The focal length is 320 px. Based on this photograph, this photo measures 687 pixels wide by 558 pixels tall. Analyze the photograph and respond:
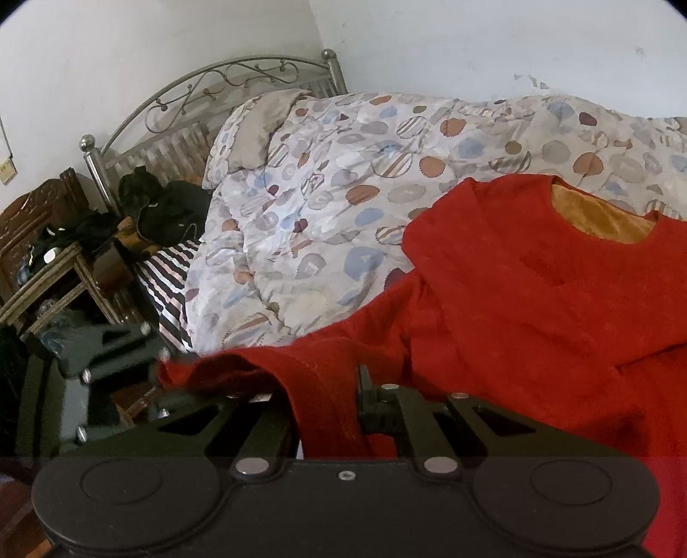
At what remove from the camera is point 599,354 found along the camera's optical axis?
190 millimetres

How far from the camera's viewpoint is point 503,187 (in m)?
0.41

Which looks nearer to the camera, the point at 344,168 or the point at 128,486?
the point at 128,486

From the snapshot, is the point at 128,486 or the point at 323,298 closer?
the point at 128,486

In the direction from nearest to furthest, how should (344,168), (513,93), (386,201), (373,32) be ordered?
1. (386,201)
2. (344,168)
3. (513,93)
4. (373,32)

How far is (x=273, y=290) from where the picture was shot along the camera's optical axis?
0.45m

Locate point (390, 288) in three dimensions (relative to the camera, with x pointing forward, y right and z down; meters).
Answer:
(0.325, 0.044, -0.007)

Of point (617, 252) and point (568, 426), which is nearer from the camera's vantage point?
point (568, 426)

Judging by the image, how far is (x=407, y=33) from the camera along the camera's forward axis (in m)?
1.16

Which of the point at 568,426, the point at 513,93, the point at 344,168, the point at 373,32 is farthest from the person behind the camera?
the point at 373,32

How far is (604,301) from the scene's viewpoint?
223 millimetres

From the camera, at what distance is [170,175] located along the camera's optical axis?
1.18 m

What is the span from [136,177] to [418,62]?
138.2cm

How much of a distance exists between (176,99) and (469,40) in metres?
1.33

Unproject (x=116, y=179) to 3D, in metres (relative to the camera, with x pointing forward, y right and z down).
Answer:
(1.010, -0.957, -0.479)

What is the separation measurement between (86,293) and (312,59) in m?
1.65

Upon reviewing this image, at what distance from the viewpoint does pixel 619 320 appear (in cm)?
20.2

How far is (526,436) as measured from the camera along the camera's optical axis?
6.1 centimetres

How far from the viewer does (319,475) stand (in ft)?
0.17

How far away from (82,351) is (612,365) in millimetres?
368

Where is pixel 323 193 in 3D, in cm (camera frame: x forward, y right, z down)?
(58.8, -4.6, -19.4)

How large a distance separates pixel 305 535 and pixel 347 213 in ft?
1.72

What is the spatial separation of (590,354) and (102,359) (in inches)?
13.28
